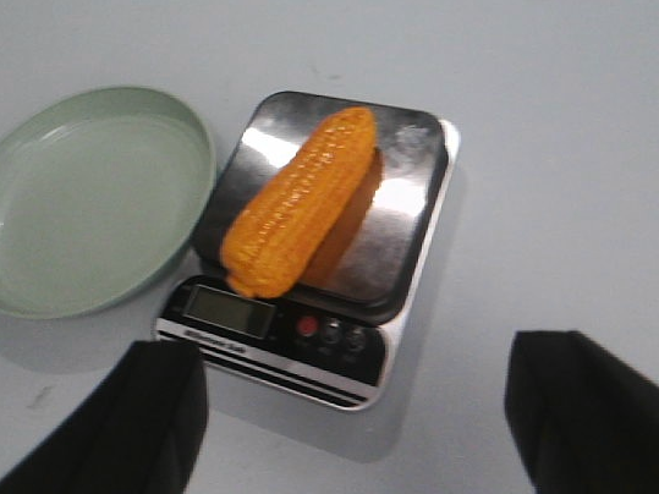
Distance from the scale located at (x=358, y=384) to pixel (x=553, y=373)? Answer in a sentence.
They're about 23.7 centimetres apart.
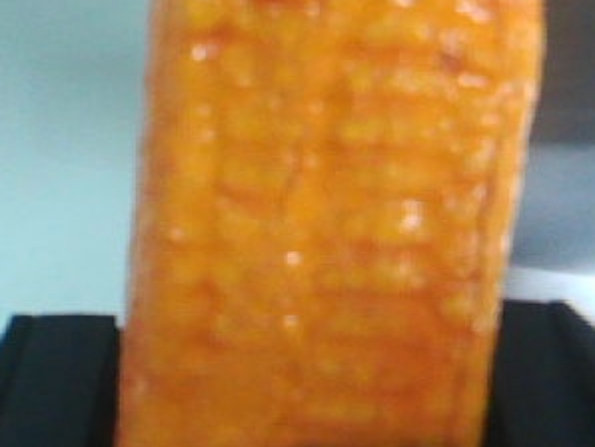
Distance from the corn located at (x=342, y=160) to pixel (x=366, y=222)? Answer in a sentence.
They're about 0.6 centimetres apart.
